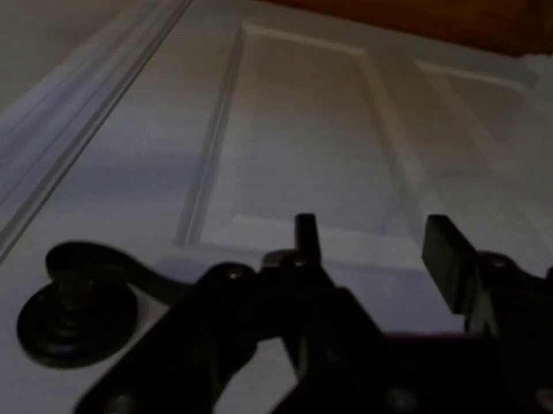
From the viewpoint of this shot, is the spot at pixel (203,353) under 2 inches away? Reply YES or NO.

NO

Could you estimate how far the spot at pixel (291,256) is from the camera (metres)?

About 0.127 metres from the camera.

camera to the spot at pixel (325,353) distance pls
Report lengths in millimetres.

The spot at pixel (325,353) sits about 86 millimetres away.

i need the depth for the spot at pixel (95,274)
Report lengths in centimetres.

Depth: 21.9 centimetres.

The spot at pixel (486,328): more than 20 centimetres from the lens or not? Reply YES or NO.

NO

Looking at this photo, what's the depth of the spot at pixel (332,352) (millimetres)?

83 millimetres.

